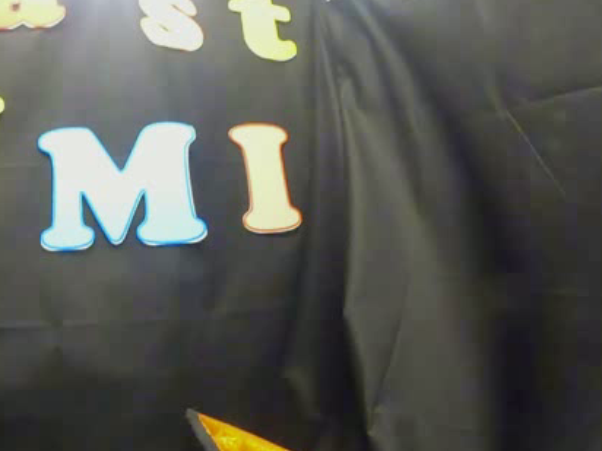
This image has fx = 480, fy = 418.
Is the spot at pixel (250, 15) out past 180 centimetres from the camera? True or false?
false

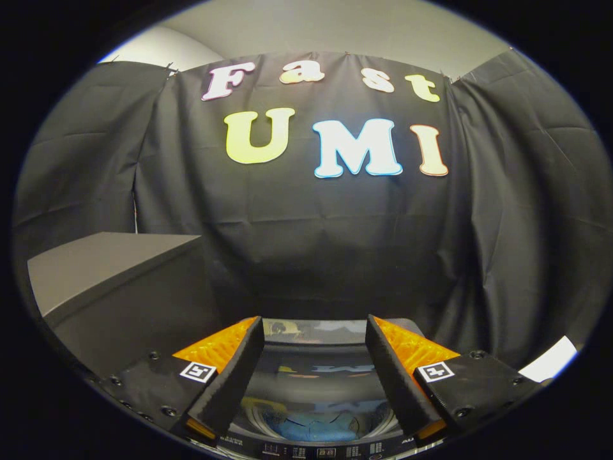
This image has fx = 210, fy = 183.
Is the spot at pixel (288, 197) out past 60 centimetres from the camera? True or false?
true

